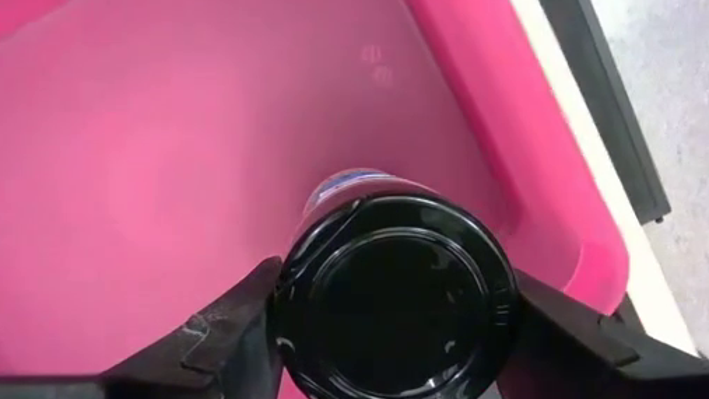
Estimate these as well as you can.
Operator: Looking at this photo, is the spot at (x=144, y=185) farther from the camera than the spot at (x=396, y=328)? Answer yes or no.
Robot: yes
Operator: camera to the spot at (x=457, y=366) distance pls
Robot: around 0.086 m
Operator: Please tell me whether the spot at (x=125, y=256) or the spot at (x=680, y=31) is farther from the camera.
Robot: the spot at (x=680, y=31)
Operator: the spot at (x=691, y=307) further than 2 m from cam
Answer yes or no.
Robot: no
Operator: depth from camera for the spot at (x=456, y=67)
Robot: around 0.174 m
